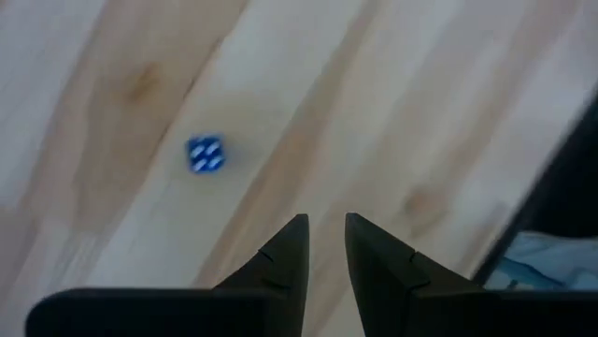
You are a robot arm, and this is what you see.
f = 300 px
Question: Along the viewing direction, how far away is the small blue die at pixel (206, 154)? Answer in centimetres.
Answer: 13.7 centimetres.

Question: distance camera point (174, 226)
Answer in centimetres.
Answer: 14.9 centimetres.

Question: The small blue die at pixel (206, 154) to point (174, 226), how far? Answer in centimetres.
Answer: 4.2 centimetres.

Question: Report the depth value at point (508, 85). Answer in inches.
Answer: 7.9 inches.

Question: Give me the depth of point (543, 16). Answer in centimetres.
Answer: 19.5 centimetres.

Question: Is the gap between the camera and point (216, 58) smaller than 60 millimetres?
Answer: No.

